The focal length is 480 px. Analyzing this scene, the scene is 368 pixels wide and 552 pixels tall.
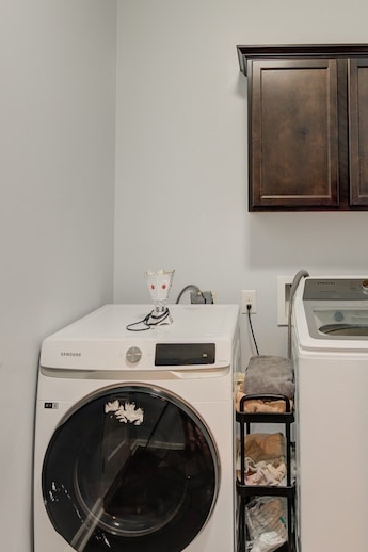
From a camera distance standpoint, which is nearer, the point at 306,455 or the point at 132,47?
the point at 306,455

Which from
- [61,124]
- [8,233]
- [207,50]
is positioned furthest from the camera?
[207,50]

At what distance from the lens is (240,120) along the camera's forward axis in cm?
229

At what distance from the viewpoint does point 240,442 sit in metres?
1.82

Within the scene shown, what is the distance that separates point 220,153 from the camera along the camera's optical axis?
2.33 m

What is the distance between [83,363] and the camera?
1.63 m

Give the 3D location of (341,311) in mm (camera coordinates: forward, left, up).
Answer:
(1838, -603, -131)

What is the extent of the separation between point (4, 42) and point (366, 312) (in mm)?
1523

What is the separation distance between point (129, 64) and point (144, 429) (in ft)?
5.55

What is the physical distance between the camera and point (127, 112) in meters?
2.37

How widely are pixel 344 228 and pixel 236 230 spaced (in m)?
0.53

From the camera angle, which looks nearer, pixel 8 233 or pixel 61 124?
pixel 8 233

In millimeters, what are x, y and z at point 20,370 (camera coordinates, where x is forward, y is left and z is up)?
(1580, 474, -262)

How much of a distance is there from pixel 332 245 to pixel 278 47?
0.97m

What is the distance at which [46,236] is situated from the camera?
168 cm

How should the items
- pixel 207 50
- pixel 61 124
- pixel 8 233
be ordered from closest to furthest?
1. pixel 8 233
2. pixel 61 124
3. pixel 207 50

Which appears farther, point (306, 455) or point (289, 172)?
point (289, 172)

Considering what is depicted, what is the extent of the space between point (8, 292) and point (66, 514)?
715mm

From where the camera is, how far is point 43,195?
1635 mm

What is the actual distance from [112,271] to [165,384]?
0.97m

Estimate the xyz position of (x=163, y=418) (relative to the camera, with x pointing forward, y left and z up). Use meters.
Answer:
(1.61, 0.05, -0.42)

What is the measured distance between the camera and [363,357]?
4.75 feet

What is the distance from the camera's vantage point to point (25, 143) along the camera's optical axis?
148 cm
